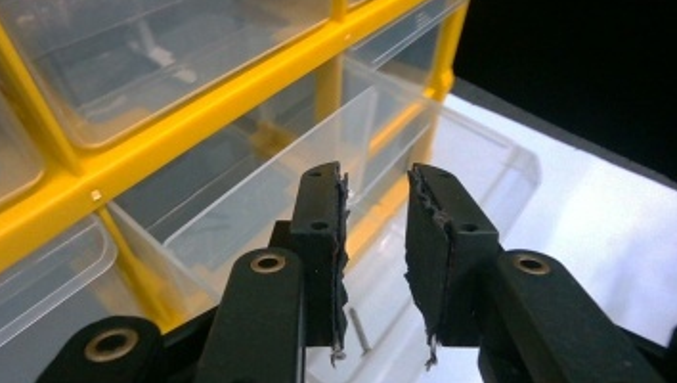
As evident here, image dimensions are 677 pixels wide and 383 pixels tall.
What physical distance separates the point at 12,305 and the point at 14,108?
2.09 inches

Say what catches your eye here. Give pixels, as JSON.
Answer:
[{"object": "thin metal pin", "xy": [358, 328]}]

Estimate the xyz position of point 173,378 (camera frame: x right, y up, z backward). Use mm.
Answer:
(-26, -29, -65)

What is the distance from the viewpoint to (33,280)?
0.11m

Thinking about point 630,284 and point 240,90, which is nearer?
point 240,90

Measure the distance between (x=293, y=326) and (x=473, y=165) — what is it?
0.456ft

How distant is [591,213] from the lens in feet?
1.31

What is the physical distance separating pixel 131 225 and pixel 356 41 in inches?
4.98

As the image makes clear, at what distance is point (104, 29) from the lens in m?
0.11

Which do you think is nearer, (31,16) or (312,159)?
(31,16)

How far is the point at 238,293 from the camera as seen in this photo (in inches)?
2.63

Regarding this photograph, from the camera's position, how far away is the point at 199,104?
14.1cm

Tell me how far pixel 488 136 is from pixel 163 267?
0.13m

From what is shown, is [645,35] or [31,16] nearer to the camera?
[31,16]

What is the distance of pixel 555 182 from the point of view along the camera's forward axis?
425mm

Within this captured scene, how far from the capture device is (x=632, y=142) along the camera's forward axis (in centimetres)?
58.8

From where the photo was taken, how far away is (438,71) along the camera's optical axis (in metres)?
0.30

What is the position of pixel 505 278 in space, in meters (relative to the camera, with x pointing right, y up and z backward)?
(0.028, -0.015, -0.070)
